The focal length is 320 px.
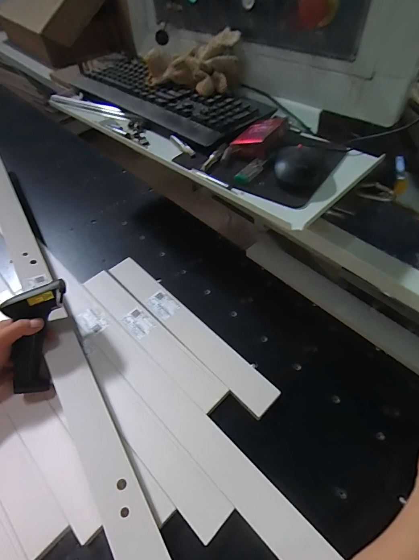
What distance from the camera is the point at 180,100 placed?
55.8 cm

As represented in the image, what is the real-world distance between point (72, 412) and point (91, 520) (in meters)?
0.14

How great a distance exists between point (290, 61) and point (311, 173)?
219 mm

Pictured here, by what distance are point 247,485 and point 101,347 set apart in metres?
0.30

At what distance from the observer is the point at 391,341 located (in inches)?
20.39

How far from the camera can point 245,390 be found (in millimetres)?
473

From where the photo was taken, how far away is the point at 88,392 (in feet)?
1.52

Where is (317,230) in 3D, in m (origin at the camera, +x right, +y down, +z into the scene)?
(0.169, -0.077, 0.491)

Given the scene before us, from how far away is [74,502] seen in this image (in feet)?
1.29

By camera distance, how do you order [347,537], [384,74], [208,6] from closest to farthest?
[347,537]
[384,74]
[208,6]

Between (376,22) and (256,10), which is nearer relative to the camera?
(376,22)

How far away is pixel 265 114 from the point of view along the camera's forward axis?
0.52 meters

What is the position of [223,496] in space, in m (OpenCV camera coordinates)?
(0.017, 0.267, 0.391)

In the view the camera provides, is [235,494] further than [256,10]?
No

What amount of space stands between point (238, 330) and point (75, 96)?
0.70 meters

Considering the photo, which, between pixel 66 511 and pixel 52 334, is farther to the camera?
pixel 52 334

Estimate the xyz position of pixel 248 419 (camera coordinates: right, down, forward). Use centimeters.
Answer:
(5.8, 20.5, 46.3)

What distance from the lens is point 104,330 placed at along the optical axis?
1.808ft

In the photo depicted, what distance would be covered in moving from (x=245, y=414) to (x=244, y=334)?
0.434 ft

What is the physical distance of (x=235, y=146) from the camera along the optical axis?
462mm

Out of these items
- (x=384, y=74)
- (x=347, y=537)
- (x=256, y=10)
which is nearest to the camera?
(x=347, y=537)

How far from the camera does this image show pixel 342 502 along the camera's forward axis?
39.6 centimetres

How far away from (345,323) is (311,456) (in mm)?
234
